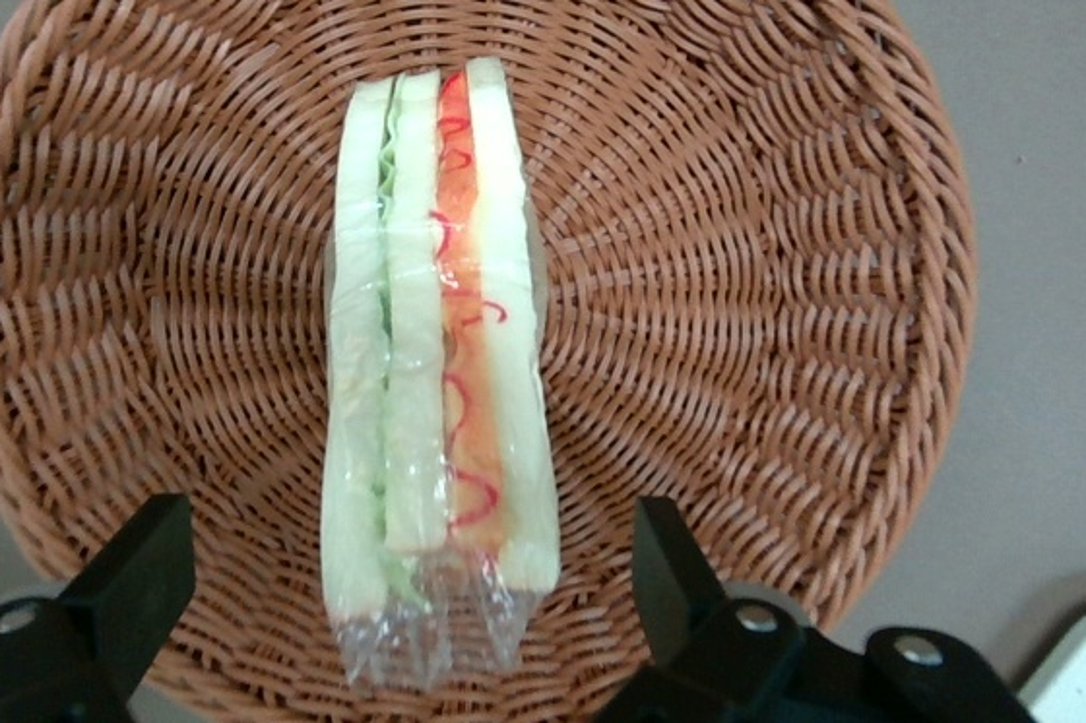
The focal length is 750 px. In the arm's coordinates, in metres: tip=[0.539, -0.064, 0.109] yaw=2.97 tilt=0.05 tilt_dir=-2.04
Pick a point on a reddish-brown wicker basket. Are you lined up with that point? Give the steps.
Reddish-brown wicker basket: pixel (761, 181)
Going straight down, the gripper lands at: (418, 508)
Gap right in the picture ≈ 0.112 m
Gap up in the picture ≈ 0.069 m
Picture right, in the arm's axes = (cos(yaw), sin(yaw)) = (cos(2.97), sin(2.97)) = (-0.985, 0.171)
Picture up, in the arm's axes = (-sin(yaw), cos(yaw)) = (-0.171, -0.985)
Move = gap right × picture right + gap up × picture up = 0.112 × (-0.985, 0.171) + 0.069 × (-0.171, -0.985) = (-0.122, -0.049) m
Goal = tip + move = (0.539, -0.064) + (-0.122, -0.049) = (0.417, -0.113) m
Distance to move = √((-0.122)² + (-0.049)²) = 0.131 m
Lined up (within 0.02 m)? 0.131 ≥ 0.02, so no
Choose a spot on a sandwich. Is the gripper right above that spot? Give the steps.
Sandwich: pixel (435, 377)
Going straight down, the gripper lands at: (418, 508)
Gap right in the picture ≈ 0.004 m
Gap up in the picture ≈ 0.028 m
Picture right, in the arm's axes = (cos(yaw), sin(yaw)) = (cos(2.97), sin(2.97)) = (-0.985, 0.171)
Picture up, in the arm's axes = (-sin(yaw), cos(yaw)) = (-0.171, -0.985)
Move = gap right × picture right + gap up × picture up = 0.004 × (-0.985, 0.171) + 0.028 × (-0.171, -0.985) = (-0.009, -0.027) m
Goal = tip + move = (0.539, -0.064) + (-0.009, -0.027) = (0.530, -0.091) m
Distance to move = √((-0.009)² + (-0.027)²) = 0.028 m
Lined up (within 0.02 m)? 0.028 ≥ 0.02, so no
